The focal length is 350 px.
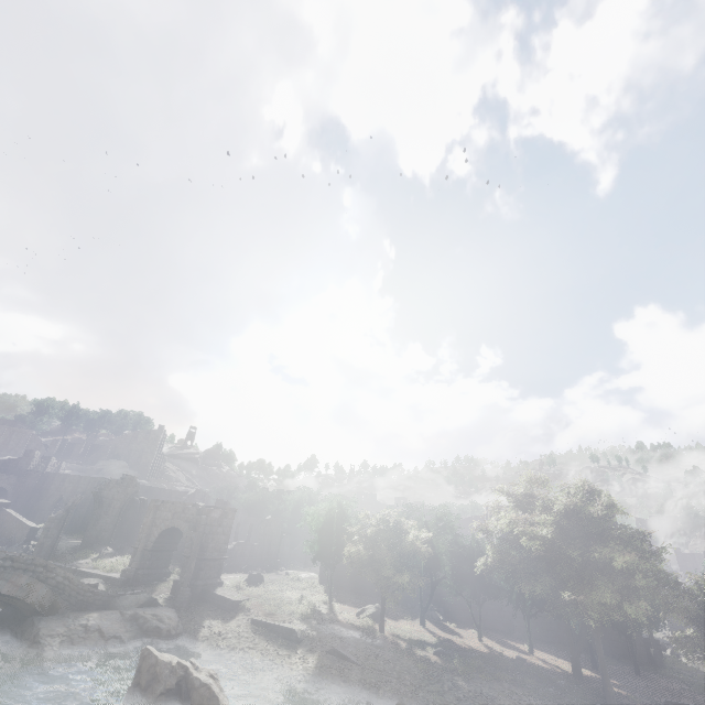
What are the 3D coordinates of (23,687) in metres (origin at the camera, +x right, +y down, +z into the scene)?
(-15.04, 15.34, 16.12)

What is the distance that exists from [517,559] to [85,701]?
2568cm

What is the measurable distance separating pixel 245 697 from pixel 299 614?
29.7ft

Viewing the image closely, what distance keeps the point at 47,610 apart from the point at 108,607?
369 cm

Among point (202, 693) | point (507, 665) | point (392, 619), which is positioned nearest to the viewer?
point (202, 693)

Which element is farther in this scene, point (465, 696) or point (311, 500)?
point (311, 500)

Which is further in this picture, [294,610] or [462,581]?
[462,581]

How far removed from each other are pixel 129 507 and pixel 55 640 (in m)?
29.9

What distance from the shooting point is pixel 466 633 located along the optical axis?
30.1 metres

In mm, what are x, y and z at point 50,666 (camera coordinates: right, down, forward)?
(-14663, 15251, 17094)

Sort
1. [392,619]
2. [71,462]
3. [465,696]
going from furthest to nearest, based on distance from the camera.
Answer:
[71,462] > [392,619] > [465,696]

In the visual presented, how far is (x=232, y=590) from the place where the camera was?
29734mm

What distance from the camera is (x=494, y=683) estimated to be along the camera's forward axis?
68.2ft

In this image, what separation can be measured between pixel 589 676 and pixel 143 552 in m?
34.6

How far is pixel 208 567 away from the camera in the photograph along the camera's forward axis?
27.8 m

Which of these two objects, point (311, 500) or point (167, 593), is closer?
point (167, 593)

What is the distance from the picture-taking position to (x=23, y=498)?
47844 millimetres

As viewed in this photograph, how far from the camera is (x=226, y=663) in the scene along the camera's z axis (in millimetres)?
20047

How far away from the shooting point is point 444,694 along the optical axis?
19188mm

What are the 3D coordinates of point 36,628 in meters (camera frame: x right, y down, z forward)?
(-15.93, 13.93, 17.80)

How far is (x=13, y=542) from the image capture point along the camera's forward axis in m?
34.2

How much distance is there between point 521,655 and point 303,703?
1816 centimetres

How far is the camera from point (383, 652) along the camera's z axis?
2253 cm
